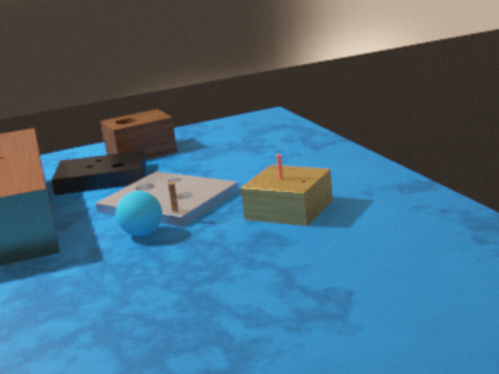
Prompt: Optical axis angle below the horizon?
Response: approx. 20°

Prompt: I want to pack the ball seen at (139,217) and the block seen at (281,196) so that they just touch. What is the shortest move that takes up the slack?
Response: approx. 7.0 cm

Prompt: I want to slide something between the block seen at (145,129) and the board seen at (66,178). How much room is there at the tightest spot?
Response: approx. 0.6 cm

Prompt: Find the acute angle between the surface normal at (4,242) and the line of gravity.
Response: approx. 90°

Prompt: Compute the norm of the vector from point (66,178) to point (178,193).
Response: approx. 13.4 cm

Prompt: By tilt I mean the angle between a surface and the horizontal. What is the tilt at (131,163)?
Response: approx. 1°

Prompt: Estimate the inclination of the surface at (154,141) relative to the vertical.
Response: approx. 0°

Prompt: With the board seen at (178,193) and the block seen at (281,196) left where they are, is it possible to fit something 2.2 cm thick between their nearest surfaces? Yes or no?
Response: yes

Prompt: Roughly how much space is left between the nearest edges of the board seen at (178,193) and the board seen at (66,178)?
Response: approx. 0.8 cm

